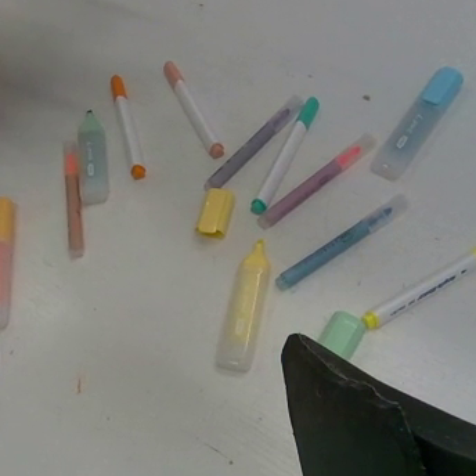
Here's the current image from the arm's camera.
How far forward of the tool tip is the peach-capped pen at column 175, row 76, along the tool axis? Answer in a sentence.

The peach-capped pen at column 175, row 76 is 0.396 m ahead.

Which direction and how far sideways to align the fingertips with the peach-capped pen at column 175, row 76? Tell me briefly.

Best guess: 0.017 m right.

